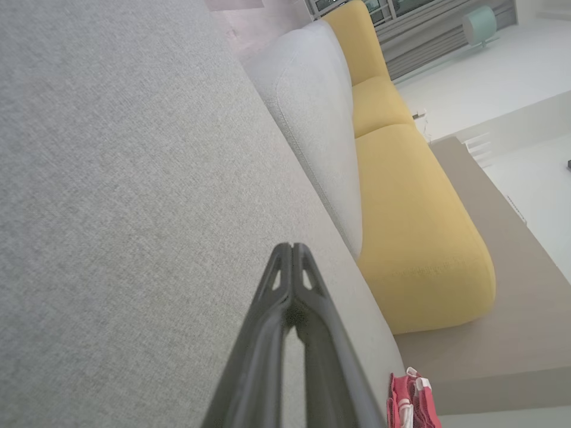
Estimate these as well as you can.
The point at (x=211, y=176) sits 236 millimeters from the camera.
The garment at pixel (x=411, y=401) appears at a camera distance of 461 millimeters.
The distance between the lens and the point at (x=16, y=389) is 105 millimeters.
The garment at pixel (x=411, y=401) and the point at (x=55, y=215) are 554 millimeters apart.
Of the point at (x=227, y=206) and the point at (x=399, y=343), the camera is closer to the point at (x=227, y=206).
